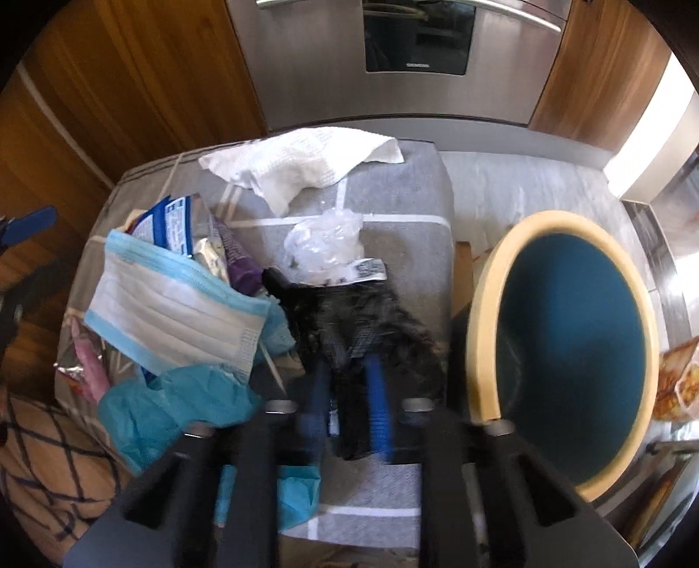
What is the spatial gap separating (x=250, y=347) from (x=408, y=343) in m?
0.097

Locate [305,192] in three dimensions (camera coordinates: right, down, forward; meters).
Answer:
(-0.043, -0.096, 0.252)

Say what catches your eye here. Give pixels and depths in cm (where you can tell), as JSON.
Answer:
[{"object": "filled bag", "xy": [677, 380]}, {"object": "blue packet", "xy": [171, 223], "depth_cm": 18.7}, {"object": "crumpled black plastic bag", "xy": [376, 323], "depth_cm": 12.6}, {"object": "clear plastic wad", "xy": [323, 240]}, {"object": "teal bag", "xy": [175, 406], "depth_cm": 12.7}, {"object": "oven", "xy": [393, 57]}]

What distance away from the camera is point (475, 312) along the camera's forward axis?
6.13 inches

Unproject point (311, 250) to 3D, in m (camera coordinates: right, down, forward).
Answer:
(-0.027, -0.028, 0.188)

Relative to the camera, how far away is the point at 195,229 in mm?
183

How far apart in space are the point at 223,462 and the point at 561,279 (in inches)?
13.45

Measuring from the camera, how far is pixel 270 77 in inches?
13.80

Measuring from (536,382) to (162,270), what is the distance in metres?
0.443

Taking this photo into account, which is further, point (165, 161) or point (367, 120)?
point (367, 120)

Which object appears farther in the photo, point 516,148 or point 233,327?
point 516,148

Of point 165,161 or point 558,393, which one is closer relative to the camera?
point 558,393

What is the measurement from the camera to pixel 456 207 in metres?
0.506

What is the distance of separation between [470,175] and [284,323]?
1.825ft

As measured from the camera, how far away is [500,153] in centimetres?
55.5

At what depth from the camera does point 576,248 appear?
19.7 centimetres

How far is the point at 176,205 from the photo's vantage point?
195 mm

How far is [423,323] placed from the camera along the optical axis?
19.8 cm
